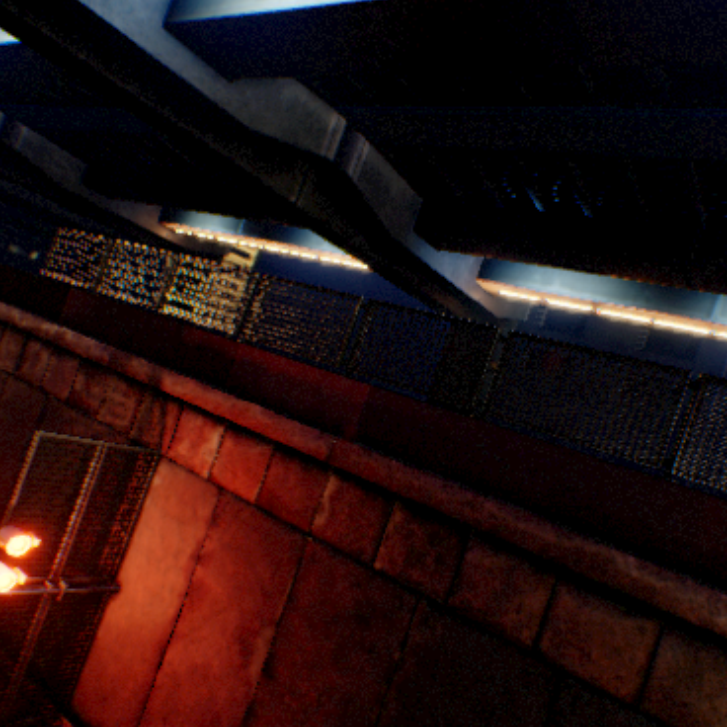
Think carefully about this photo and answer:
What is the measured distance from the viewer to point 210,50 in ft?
55.3

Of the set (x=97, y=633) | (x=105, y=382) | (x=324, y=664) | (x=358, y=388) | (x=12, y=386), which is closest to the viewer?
(x=324, y=664)

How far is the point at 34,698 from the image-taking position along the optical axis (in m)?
11.6

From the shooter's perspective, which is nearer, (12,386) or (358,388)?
(358,388)

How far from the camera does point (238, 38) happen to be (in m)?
15.7

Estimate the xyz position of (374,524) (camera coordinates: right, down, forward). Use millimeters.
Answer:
(192, 2198, 8428)

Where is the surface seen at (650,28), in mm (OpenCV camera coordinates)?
(4560, -5218, 9800)

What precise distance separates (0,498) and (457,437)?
11085 mm

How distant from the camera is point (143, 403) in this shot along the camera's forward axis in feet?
40.1

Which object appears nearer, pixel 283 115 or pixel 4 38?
pixel 283 115

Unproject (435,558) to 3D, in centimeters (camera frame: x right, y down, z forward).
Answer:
(94, 247, 774)

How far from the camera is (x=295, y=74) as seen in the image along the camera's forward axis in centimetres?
1625

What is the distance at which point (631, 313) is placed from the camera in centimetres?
2480

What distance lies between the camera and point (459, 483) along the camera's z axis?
803cm

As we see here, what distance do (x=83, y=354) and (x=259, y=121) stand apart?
9.04 m

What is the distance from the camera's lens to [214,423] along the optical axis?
10896 millimetres

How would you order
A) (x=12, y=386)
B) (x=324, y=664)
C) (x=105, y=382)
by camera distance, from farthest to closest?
1. (x=12, y=386)
2. (x=105, y=382)
3. (x=324, y=664)

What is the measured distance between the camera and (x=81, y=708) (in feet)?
36.4

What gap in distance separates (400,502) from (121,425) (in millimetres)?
6529

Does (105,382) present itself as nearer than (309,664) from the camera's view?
No

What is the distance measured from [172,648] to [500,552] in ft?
19.5

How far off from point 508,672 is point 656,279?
16731 millimetres

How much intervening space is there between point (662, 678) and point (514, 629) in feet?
5.41
